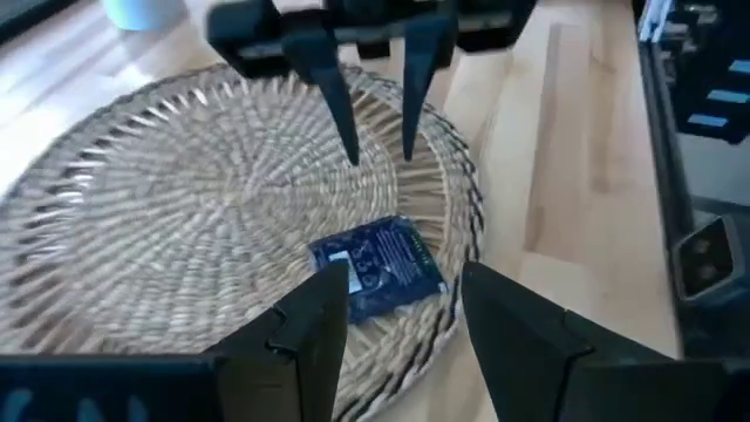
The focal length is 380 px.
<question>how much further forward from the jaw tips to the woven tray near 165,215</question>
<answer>Approximately 17.3 cm.</answer>
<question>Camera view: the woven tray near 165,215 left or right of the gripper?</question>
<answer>Left, I think.</answer>
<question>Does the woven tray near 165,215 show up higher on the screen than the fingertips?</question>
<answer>Yes.</answer>
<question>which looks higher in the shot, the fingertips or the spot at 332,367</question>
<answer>In the shot, the fingertips appear higher than the spot at 332,367.</answer>
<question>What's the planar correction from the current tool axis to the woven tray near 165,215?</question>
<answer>Move 17.2 cm to the left and 4.4 cm down.</answer>
